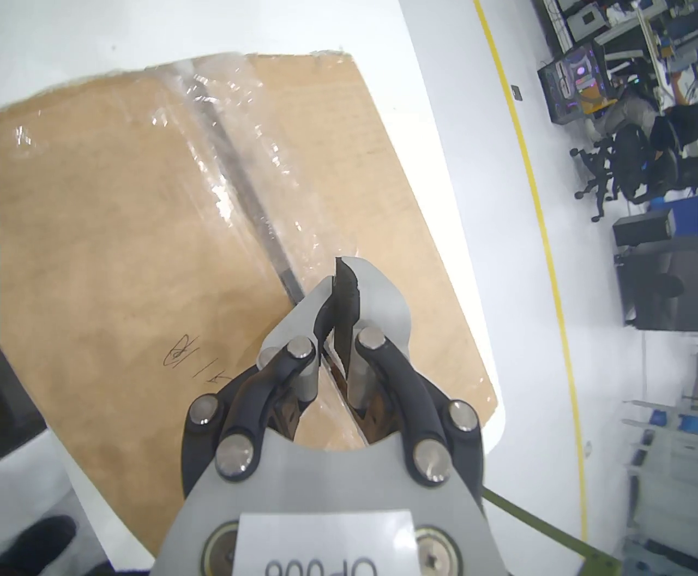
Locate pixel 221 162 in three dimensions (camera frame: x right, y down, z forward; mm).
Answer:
(-64, -62, 141)

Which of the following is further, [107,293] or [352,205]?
[352,205]

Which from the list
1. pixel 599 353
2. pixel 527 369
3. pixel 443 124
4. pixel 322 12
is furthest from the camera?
pixel 599 353

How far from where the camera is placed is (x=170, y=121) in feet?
0.425

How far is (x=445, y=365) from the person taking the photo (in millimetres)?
199

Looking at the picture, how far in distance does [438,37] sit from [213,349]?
2065mm

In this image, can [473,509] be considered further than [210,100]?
No

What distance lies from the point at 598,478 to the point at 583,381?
112.8 cm

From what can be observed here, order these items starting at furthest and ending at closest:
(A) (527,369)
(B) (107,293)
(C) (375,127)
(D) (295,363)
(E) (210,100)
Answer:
(A) (527,369) → (C) (375,127) → (E) (210,100) → (B) (107,293) → (D) (295,363)

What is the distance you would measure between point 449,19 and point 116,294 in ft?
7.496

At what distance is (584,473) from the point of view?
77.91 inches

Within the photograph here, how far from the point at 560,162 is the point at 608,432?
259.2cm

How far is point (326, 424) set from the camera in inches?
6.06

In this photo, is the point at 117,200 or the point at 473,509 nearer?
the point at 473,509

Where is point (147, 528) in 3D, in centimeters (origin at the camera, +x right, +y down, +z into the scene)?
(-8.7, 11.5, 10.8)

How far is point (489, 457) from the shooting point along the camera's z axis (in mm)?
1386

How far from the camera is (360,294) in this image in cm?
10.0

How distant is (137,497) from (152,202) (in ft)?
0.446

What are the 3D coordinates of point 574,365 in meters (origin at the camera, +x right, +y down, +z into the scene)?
(1.863, 0.695, 1.927)

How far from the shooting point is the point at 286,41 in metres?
0.342

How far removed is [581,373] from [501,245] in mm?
1454

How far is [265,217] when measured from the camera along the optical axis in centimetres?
14.9

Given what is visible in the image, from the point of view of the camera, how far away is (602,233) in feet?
7.753
